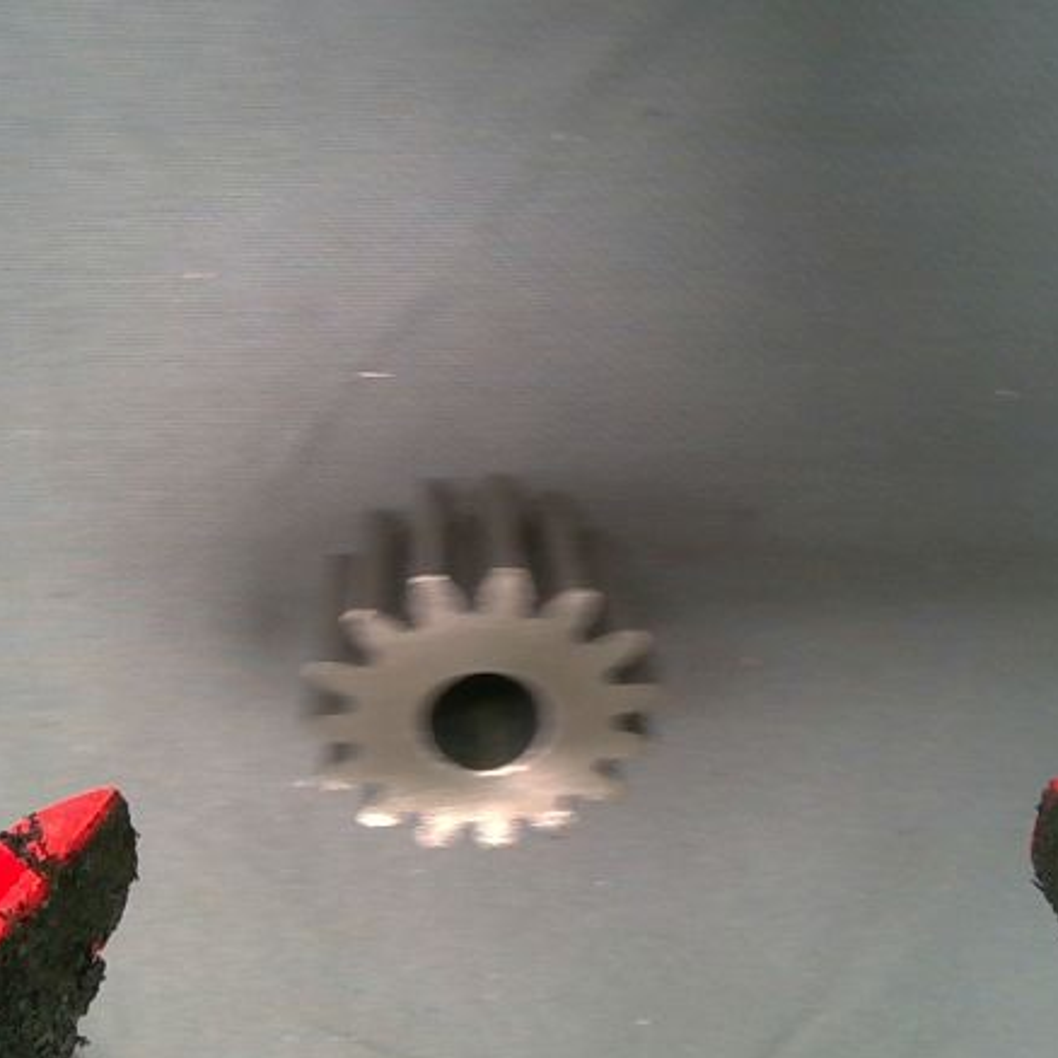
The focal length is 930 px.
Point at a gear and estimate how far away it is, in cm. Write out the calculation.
Location: (486, 708)
Edge pixels: (313, 683), (652, 644)
Size in the image = sqrt((652 - 313)^2 + (683 - 644)^2) = 341 px
Physical size: about 3.9 cm
Distance = focal length * physical size / size in the image = 930 * 3.9 / 341 = 10.6 cm
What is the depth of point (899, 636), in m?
0.140
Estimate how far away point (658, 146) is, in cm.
10.5
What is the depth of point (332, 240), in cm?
10.7
